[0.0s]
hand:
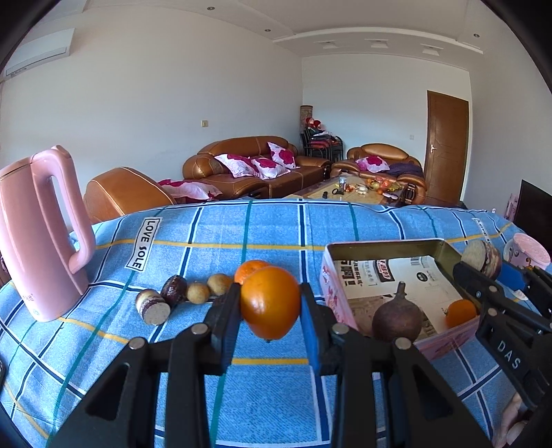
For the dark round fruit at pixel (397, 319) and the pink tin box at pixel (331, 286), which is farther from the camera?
pink tin box
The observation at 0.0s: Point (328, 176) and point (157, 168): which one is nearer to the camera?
point (157, 168)
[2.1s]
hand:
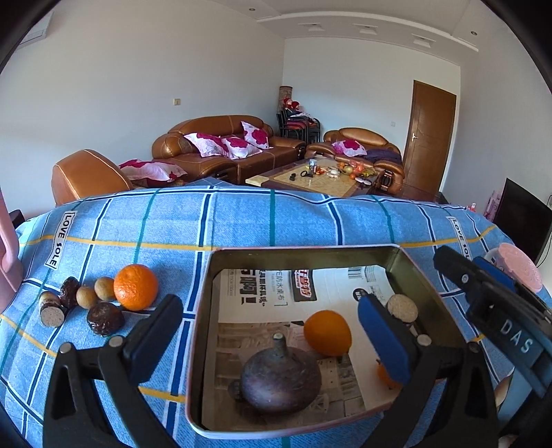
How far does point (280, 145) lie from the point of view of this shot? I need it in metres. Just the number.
3.04
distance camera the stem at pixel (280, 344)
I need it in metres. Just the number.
0.10
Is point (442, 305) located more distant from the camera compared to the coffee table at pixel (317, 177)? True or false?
False
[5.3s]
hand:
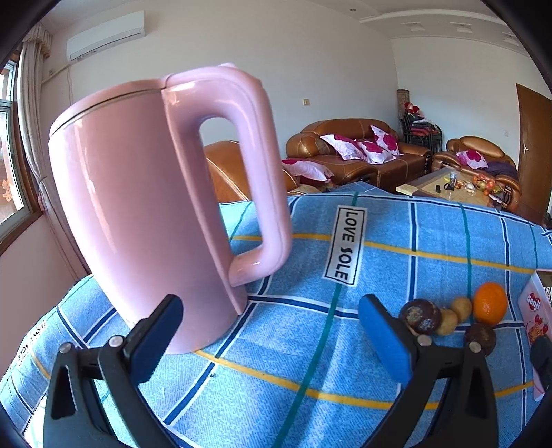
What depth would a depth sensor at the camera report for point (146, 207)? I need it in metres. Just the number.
0.11
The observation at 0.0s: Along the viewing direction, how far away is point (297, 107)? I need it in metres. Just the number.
3.77
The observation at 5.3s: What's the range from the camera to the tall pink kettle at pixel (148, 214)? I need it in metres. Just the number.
0.11
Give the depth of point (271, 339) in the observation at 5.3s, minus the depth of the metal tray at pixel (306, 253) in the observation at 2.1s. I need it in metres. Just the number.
-0.03
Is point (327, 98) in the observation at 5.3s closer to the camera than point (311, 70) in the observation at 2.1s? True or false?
True
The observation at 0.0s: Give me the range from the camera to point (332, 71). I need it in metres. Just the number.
3.25
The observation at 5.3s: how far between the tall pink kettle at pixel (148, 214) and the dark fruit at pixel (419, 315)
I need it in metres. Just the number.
0.21
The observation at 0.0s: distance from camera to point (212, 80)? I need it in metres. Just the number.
2.16
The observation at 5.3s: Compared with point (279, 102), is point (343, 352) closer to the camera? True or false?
True
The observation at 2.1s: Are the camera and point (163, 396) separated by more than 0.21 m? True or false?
False
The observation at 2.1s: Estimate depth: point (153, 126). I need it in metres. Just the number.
1.91
